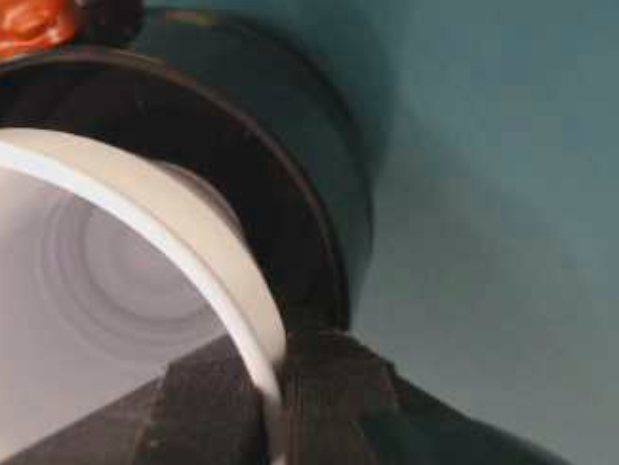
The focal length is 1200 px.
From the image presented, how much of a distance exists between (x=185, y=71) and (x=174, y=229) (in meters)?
0.055

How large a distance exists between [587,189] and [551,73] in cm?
2.3

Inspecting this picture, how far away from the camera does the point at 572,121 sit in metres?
0.218

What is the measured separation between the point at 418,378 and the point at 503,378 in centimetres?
1.7

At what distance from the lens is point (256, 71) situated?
182 millimetres

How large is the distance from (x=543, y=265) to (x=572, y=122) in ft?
0.090

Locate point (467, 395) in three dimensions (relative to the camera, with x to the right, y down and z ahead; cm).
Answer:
(3.1, 3.2, 23.5)

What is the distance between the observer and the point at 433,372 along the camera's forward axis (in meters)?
0.235

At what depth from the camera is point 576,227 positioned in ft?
0.733

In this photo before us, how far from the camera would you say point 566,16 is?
0.213m

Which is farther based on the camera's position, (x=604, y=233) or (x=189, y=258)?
(x=604, y=233)

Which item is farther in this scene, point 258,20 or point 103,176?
point 258,20

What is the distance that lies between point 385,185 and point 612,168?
42 millimetres

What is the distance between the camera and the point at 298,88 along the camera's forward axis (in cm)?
19.4

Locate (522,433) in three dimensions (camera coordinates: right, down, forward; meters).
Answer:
(0.043, 0.040, 0.236)

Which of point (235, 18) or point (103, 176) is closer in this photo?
point (103, 176)

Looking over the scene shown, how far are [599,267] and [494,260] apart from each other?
20 millimetres

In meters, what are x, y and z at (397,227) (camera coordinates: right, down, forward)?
(0.017, -0.001, 0.228)

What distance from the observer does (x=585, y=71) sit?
21.6 centimetres

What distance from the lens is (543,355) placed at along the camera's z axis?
0.231 m

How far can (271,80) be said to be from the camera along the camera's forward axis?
184 millimetres
